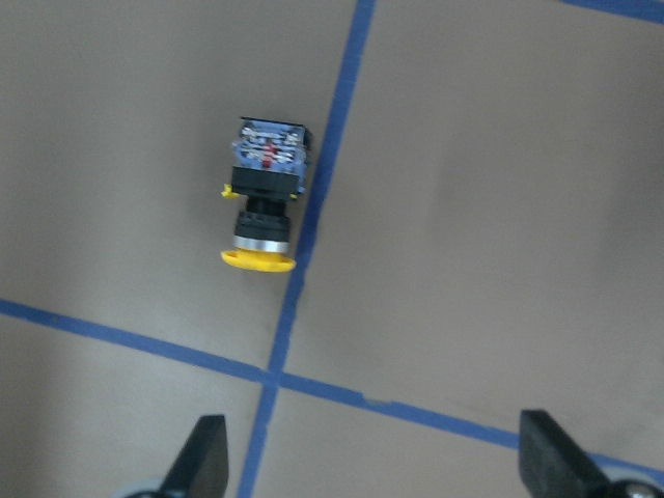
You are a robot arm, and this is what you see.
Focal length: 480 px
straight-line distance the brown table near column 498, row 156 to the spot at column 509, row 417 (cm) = 14.8
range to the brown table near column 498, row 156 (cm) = 25.3
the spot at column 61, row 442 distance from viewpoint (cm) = 30.7
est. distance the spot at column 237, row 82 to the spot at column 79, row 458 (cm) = 25.4
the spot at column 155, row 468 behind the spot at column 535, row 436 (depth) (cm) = 16.9
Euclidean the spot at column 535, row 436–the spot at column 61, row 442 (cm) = 29.6
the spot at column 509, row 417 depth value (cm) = 27.5
